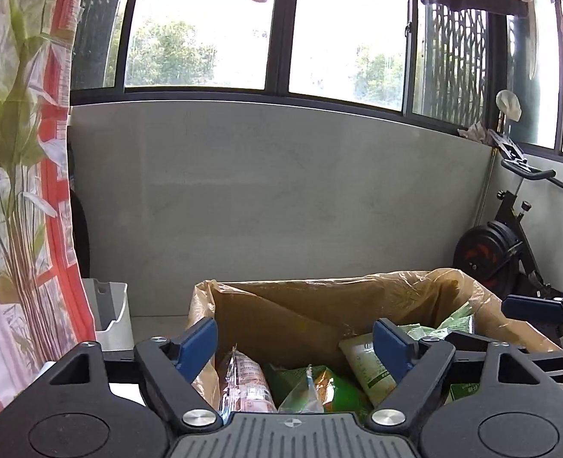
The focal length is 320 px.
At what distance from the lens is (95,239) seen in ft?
4.104

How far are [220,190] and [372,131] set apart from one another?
2.498 feet

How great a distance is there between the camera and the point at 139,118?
116.8cm

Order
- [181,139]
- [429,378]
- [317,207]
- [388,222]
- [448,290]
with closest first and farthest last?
[429,378] → [448,290] → [181,139] → [317,207] → [388,222]

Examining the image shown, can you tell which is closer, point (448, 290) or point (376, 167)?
point (448, 290)

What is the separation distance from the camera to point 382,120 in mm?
1446

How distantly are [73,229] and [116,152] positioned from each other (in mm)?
356

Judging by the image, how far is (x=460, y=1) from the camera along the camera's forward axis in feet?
3.217

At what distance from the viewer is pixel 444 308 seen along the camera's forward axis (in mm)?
338

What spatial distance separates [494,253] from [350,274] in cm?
78.6

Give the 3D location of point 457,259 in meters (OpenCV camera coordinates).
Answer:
(1.007, 0.162, 1.648)

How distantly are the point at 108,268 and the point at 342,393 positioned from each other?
4.399 ft

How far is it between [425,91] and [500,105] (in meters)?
0.519

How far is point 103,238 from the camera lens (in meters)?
1.263

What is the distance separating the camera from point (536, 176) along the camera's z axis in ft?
3.342

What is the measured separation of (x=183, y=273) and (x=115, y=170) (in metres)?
0.552

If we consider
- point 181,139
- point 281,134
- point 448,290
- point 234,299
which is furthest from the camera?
point 281,134

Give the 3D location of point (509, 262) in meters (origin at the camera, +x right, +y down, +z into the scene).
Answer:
(1.134, 0.153, 1.300)

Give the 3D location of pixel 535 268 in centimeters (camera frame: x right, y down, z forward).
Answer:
(115.7, 16.5, 112.5)

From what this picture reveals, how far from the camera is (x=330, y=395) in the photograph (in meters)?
0.258

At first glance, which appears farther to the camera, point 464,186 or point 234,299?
point 464,186

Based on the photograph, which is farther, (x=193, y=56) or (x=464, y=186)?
(x=464, y=186)

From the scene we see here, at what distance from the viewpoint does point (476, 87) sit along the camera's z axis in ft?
5.746
